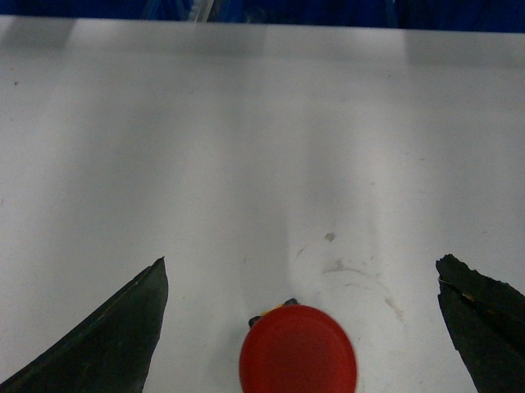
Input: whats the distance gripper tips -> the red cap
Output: Around 0.025 meters, I'd say.
